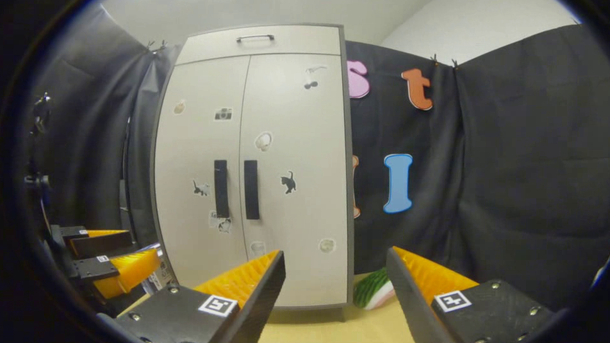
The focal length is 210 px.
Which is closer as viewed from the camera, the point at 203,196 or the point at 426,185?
the point at 203,196

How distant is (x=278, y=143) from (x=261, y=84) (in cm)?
18.9

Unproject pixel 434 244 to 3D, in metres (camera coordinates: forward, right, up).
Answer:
(0.907, 0.704, -0.473)

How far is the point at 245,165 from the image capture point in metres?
0.474

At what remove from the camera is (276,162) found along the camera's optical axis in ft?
1.592

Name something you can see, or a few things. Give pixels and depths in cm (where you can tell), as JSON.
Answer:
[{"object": "cabinet", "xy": [252, 169], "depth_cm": 47.4}, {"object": "table", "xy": [337, 342]}]

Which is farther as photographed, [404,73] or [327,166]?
[404,73]

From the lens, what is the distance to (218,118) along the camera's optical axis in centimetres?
47.8

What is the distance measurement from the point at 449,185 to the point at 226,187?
1061mm

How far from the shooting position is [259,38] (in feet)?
1.592

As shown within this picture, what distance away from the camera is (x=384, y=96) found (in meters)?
0.884

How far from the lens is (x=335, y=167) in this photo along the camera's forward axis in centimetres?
49.6

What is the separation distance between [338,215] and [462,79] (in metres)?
1.231

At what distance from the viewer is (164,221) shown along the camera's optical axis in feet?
1.506

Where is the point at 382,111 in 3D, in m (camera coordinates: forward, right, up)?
(0.883, 0.366, 0.330)

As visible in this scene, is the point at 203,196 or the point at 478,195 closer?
the point at 203,196

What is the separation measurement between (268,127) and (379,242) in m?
0.787

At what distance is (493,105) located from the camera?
0.677 m
